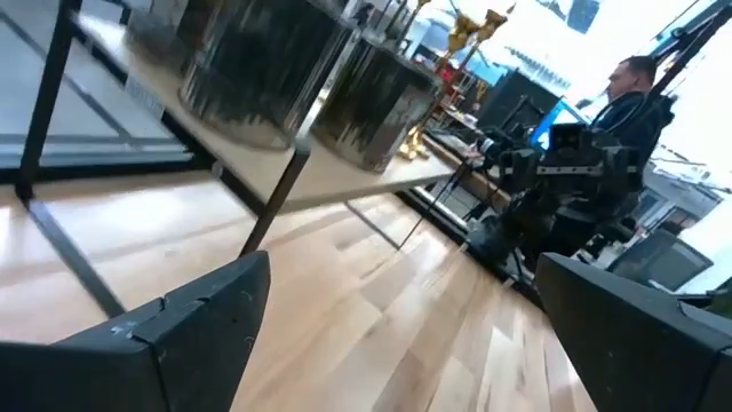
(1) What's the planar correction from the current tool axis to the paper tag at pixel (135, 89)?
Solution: left: 15.1 cm and up: 4.8 cm
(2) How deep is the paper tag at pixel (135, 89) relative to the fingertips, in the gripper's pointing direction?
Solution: 13.6 cm
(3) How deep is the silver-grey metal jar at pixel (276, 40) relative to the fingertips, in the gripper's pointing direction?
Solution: 13.0 cm
